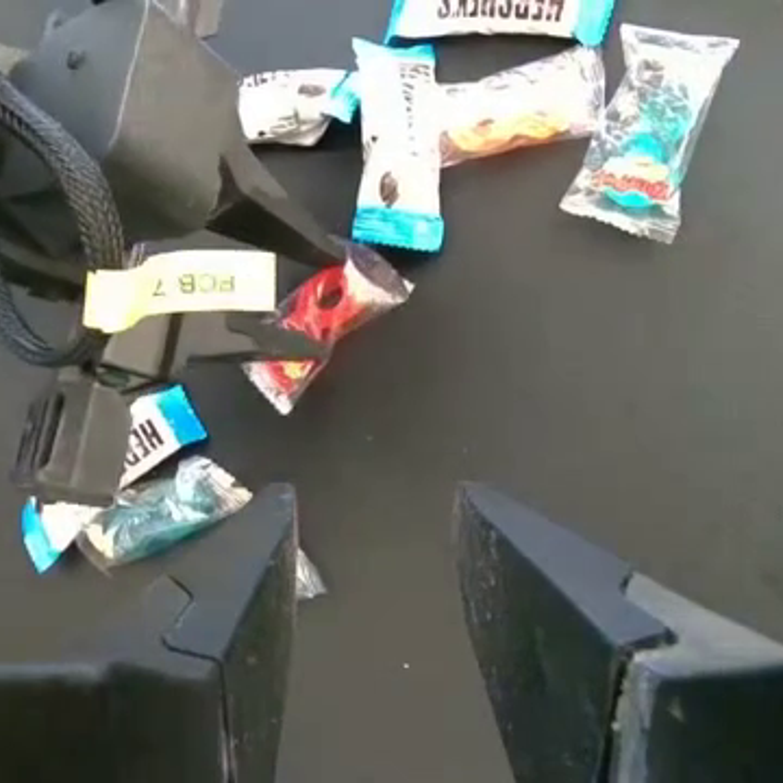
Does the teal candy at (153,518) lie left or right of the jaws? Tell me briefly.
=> From the hand's current position, the teal candy at (153,518) is to the left.
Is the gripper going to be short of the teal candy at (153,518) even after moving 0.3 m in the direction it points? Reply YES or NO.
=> NO
